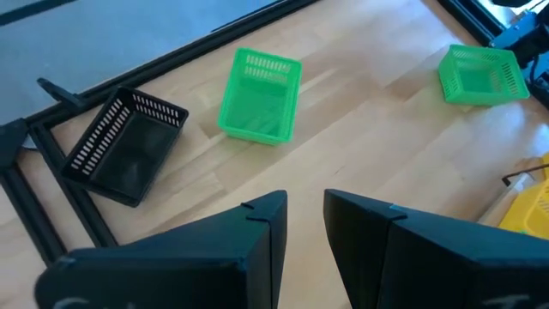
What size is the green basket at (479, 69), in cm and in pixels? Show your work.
Actual span ≈ 16.3 cm
Edge pixels: (439, 73), (523, 79)
Apparent span = √((523 - 439)² + (79 - 73)²) = 84 px
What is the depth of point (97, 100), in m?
0.427
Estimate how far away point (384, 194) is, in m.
0.477
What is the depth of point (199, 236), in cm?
5.7
